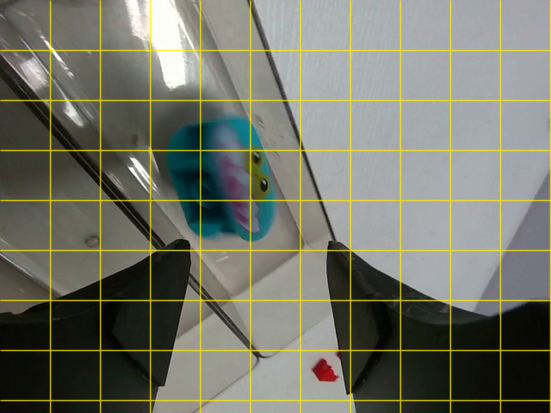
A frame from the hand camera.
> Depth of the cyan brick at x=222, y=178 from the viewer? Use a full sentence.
Relative to the camera, the cyan brick at x=222, y=178 sits at a depth of 6.6 in.
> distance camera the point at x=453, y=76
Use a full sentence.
The photo places the point at x=453, y=76 at a depth of 10.5 in.
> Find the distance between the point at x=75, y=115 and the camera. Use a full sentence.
The photo places the point at x=75, y=115 at a depth of 6.3 in.
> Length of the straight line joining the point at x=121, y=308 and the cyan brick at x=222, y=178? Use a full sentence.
The estimated distance from the cyan brick at x=222, y=178 to the point at x=121, y=308 is 3.7 in.
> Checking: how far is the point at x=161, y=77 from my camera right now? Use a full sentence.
From the lens, the point at x=161, y=77 is about 6.7 in away.
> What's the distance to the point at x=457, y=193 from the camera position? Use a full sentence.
The estimated depth of the point at x=457, y=193 from the camera is 13.9 in.
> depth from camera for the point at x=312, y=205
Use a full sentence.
The point at x=312, y=205 sits 10.4 in from the camera.
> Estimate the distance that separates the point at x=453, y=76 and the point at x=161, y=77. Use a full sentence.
The real-world distance between the point at x=453, y=76 and the point at x=161, y=77 is approximately 8.9 in.
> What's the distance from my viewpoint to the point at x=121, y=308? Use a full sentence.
The distance from the camera to the point at x=121, y=308 is 3.3 in.
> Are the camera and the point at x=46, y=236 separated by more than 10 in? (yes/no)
No.
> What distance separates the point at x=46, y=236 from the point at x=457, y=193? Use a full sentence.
The 3D distance between the point at x=46, y=236 and the point at x=457, y=193 comes to 14.3 in.
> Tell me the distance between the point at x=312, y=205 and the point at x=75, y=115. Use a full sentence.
The point at x=312, y=205 and the point at x=75, y=115 sit about 6.6 in from each other.
